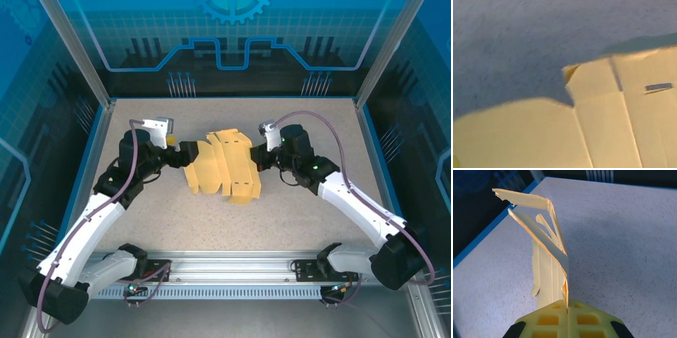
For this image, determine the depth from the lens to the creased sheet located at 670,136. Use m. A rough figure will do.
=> 0.26
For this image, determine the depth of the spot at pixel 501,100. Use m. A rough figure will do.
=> 0.43
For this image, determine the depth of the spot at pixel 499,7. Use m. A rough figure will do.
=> 0.52
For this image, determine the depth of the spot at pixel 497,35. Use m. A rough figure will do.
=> 0.49
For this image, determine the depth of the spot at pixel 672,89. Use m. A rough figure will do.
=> 0.24
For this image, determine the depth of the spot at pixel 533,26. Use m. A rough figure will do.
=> 0.51
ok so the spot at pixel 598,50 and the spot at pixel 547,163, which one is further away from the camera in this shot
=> spot at pixel 598,50
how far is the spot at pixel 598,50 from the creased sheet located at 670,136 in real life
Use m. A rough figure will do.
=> 0.28
